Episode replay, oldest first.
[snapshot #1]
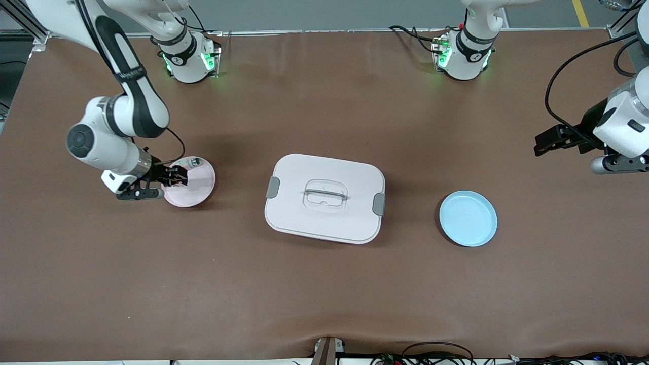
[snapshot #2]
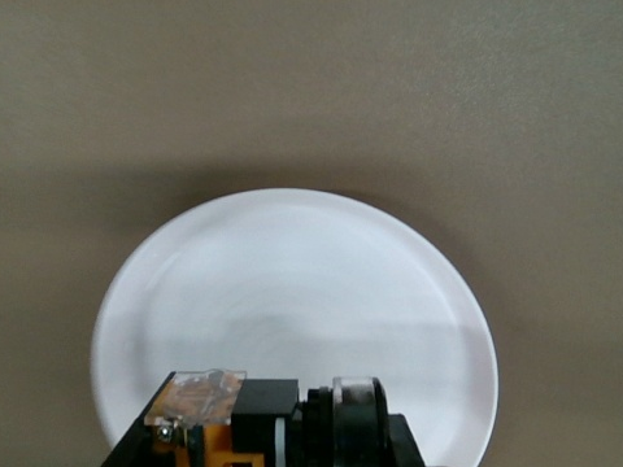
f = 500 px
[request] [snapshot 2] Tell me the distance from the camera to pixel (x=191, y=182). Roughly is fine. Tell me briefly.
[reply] Close to 231 millimeters.
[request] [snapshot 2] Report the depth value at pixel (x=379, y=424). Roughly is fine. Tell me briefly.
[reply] 129 millimeters, roughly.
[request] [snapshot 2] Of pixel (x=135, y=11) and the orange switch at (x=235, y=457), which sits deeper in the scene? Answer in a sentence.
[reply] Pixel (x=135, y=11), it's more distant.
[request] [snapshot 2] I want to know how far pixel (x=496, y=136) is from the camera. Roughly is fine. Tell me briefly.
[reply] Approximately 213 millimeters.
